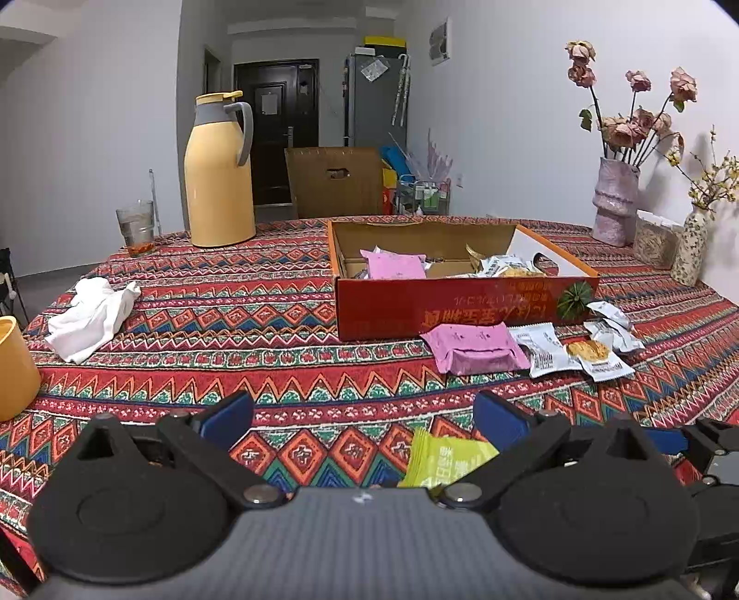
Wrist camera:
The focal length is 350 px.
### From where this photo was taken, how far away is the spot at pixel column 167, row 215? In feet, please. Tell me briefly.
Close to 8.1 feet.

### Assess if the spot at pixel column 202, row 79 is at a larger distance from the camera than the spot at pixel column 131, row 85.
Yes.

### Compute the depth of the spot at pixel column 209, row 65 in camera coordinates. In feet, please. Tell me briefly.
9.6 feet.

### What's the z-distance of the spot at pixel column 215, row 379 from the camera? In feet, please. Tell me briefly.
Around 1.0 feet.

